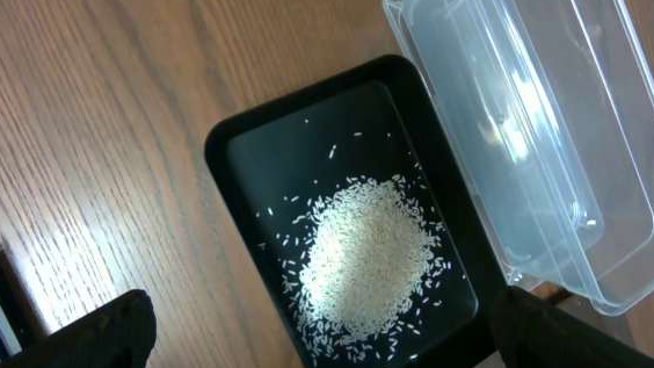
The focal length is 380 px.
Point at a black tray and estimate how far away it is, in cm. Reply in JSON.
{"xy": [237, 150], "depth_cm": 30.4}
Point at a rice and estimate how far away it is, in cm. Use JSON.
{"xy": [367, 250], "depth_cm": 33.2}
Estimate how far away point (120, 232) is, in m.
0.28
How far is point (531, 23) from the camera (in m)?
0.36
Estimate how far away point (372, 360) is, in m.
0.33
